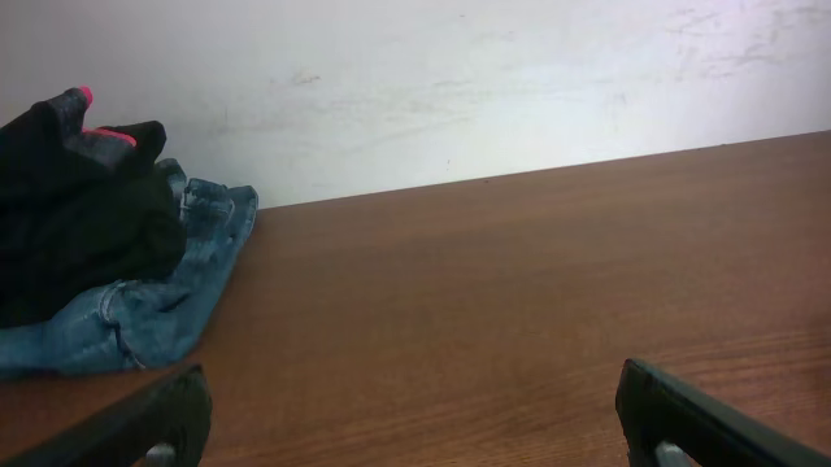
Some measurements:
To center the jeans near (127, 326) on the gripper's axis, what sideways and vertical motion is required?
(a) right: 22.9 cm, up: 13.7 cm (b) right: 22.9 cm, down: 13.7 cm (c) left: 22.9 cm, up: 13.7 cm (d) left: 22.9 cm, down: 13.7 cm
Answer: d
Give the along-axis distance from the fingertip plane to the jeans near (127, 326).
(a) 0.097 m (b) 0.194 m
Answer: b
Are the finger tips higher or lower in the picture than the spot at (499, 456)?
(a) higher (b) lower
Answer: a
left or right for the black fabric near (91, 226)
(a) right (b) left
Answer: b
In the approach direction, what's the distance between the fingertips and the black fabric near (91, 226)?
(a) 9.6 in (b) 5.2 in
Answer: a
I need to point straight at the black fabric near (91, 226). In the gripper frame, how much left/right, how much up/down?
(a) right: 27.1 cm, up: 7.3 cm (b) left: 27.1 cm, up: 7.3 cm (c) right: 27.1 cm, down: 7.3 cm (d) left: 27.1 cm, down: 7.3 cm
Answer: d
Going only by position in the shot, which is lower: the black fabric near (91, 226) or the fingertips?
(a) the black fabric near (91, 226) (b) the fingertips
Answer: b
